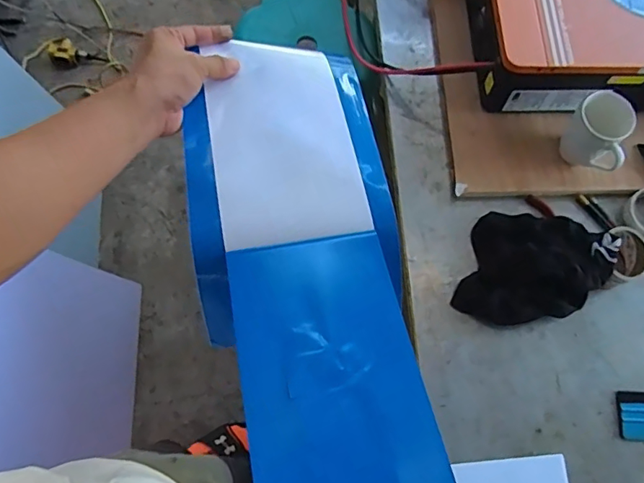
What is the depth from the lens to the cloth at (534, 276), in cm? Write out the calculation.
Edges: (462, 278), (610, 278)
True size across the view ≈ 22.3 cm
Apparent size = 610 - 462 = 148 px
Focal length ≈ 500 px
Distance from the camera = focal length · true size / apparent size = 500 · 22.3 / 148 = 75.3 cm
